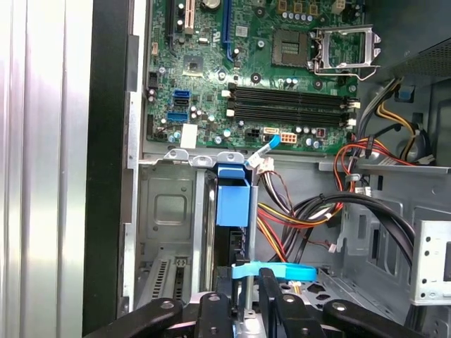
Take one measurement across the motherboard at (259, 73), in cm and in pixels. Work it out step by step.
True span ≈ 24.4 cm
Endpoints: (148, 69), (358, 77)
Apparent span = √((358 - 148)² + (77 - 69)²) = 210 px
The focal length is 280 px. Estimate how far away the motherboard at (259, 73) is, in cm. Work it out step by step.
Depth = focal length · true span / apparent span = 280 · 24.4 / 210 = 32.5 cm
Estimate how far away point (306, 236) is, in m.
0.35
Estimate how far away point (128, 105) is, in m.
0.16
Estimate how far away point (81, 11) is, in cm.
31.0
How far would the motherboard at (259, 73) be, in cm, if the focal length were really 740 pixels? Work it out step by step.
Depth = focal length · true span / apparent span = 740 · 24.4 / 210 = 86.0 cm
